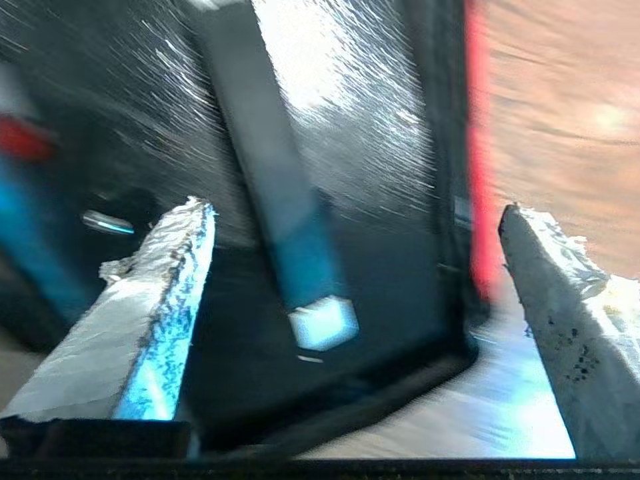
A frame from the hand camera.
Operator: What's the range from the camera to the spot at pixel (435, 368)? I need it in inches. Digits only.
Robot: 18.0
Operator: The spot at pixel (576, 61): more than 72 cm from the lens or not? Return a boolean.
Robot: false
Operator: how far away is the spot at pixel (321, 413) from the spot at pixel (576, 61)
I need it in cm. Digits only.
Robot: 42.5
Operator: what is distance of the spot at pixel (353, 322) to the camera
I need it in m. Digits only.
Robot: 0.407
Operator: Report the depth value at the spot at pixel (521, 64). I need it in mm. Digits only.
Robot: 406
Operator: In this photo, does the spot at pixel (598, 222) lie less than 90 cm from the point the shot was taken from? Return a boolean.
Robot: true
